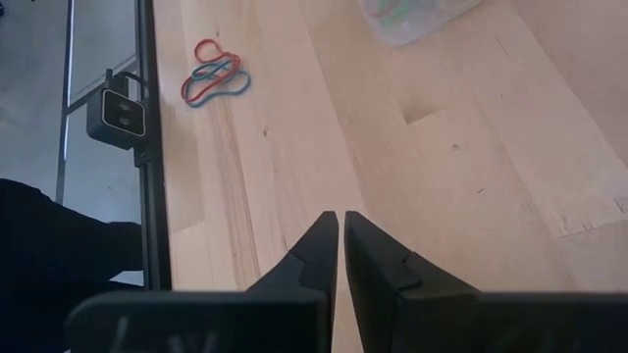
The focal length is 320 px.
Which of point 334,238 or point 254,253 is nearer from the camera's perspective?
point 334,238

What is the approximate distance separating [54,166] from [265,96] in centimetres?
227.7

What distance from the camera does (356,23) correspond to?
0.269 meters

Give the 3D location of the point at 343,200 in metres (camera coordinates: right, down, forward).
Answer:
(0.022, 0.018, 0.229)

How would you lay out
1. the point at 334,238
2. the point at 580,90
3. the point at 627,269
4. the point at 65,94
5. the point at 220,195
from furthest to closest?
the point at 65,94, the point at 220,195, the point at 580,90, the point at 627,269, the point at 334,238

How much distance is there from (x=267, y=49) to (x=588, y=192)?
0.268 meters

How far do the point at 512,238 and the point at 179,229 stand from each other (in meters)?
0.260

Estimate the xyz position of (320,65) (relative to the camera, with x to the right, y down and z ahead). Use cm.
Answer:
(0.6, -9.5, 27.2)

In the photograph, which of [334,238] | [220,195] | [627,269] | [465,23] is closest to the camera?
[334,238]

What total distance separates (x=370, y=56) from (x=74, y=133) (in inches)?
90.66

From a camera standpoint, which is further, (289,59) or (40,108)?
(40,108)

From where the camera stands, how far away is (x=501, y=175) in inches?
7.52

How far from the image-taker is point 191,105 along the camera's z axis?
1.077ft

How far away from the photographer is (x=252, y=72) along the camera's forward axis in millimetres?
304

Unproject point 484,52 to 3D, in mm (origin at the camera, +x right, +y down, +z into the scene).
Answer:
(117, -84, 216)

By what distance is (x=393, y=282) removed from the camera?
0.210 feet

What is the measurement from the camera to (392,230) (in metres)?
0.209

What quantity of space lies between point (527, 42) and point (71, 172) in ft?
7.457

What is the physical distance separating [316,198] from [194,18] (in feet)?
0.912

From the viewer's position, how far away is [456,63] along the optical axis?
8.75 inches

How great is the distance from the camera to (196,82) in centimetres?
33.5

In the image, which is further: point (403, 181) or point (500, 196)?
point (403, 181)

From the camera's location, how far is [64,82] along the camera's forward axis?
2218mm
